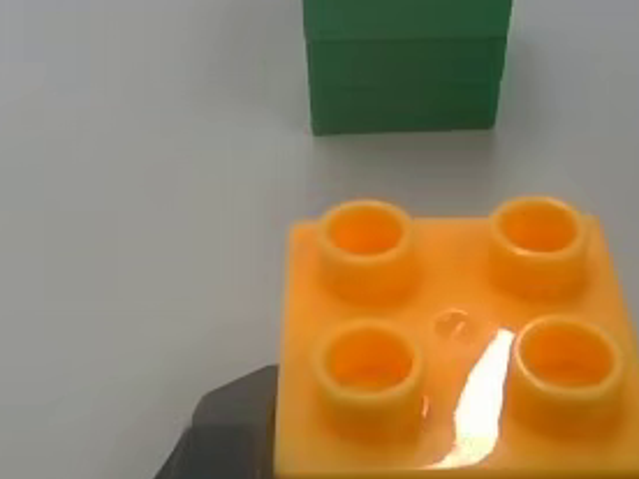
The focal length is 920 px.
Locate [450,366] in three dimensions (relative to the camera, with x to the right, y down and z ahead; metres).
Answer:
(0.011, 0.011, 0.077)

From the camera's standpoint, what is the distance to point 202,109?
16.7cm

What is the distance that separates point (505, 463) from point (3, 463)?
0.072 metres

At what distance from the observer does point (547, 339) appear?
0.075m

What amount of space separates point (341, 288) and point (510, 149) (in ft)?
0.258

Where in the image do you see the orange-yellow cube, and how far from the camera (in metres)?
(461,429), 0.072 metres

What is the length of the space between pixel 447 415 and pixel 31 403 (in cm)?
6.9

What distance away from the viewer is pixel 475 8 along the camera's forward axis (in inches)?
5.62

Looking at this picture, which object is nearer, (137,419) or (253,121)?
(137,419)

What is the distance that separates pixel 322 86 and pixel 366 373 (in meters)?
0.085

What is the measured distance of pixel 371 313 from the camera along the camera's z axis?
0.083 m

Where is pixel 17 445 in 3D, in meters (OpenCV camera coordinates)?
(-0.039, 0.027, 0.116)

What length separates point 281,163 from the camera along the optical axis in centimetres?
15.6

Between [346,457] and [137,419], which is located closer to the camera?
[346,457]

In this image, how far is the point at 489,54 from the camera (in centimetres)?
14.8

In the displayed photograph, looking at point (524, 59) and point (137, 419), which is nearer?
point (137, 419)

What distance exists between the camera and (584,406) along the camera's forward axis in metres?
0.069

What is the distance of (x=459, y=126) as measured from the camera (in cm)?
15.8
